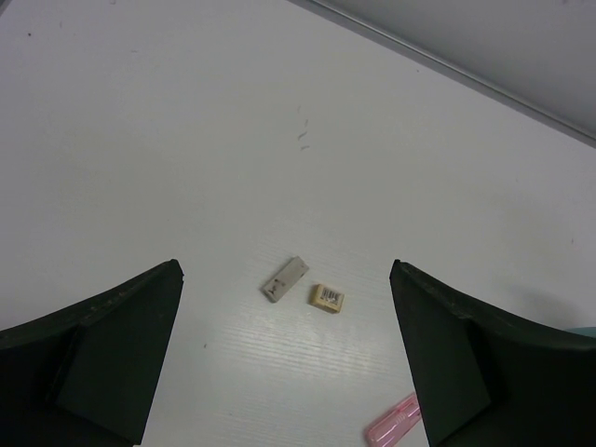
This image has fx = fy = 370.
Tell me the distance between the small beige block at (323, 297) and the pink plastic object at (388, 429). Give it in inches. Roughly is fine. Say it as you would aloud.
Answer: six inches
